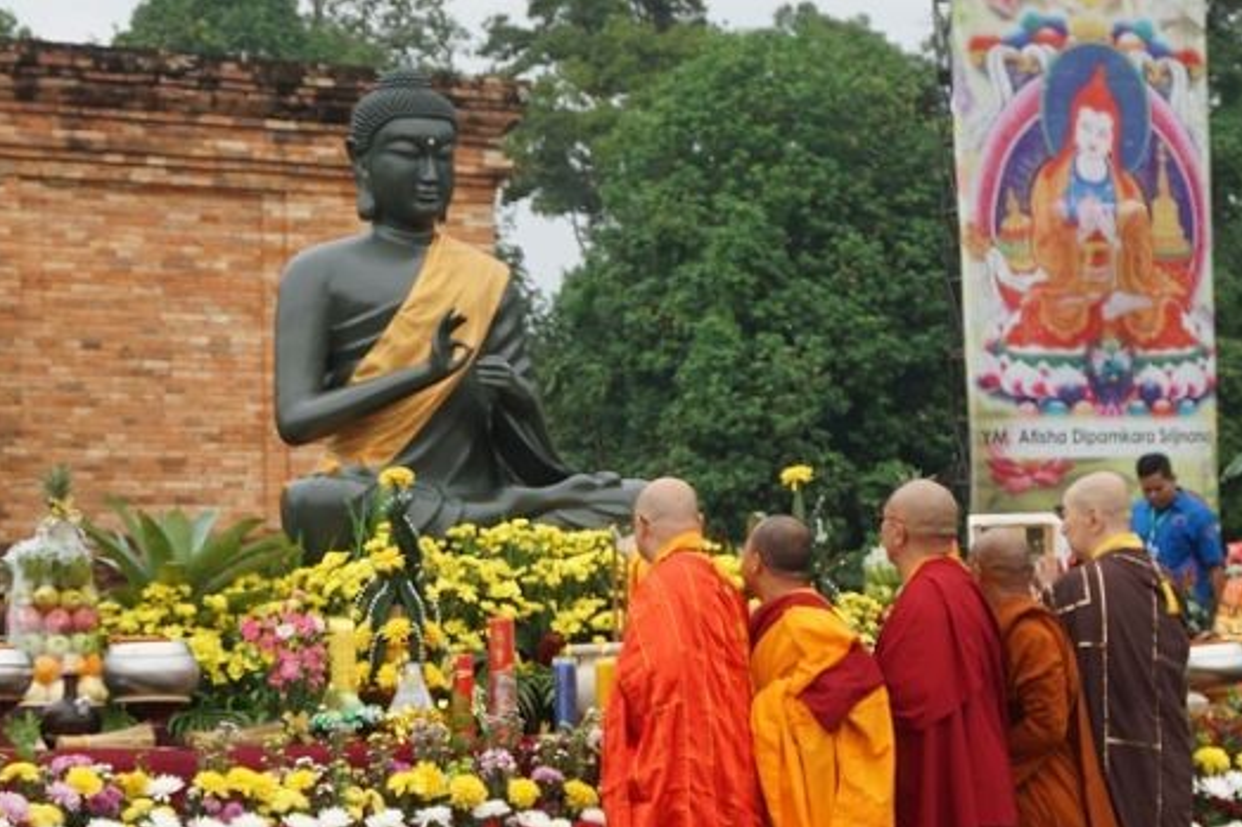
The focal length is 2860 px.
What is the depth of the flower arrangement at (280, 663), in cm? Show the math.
Endpoints: (284, 604), (284, 712)
Physical span: about 31.5 cm
Apparent span = 712 - 604 = 108 px
Depth = focal length * physical span / apparent span = 2860 * 31.5 / 108 = 834.2 cm
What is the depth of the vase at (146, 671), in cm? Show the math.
Endpoints: (104, 668), (201, 671)
Physical span: about 26.4 cm
Apparent span = sqrt((201 - 104)^2 + (671 - 668)^2) = 97 px
Depth = focal length * physical span / apparent span = 2860 * 26.4 / 97 = 778.4 cm
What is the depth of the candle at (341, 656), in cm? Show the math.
Endpoints: (342, 615), (343, 707)
Physical span: about 26.1 cm
Apparent span = sqrt((343 - 342)^2 + (707 - 615)^2) = 92 px
Depth = focal length * physical span / apparent span = 2860 * 26.1 / 92 = 811.4 cm
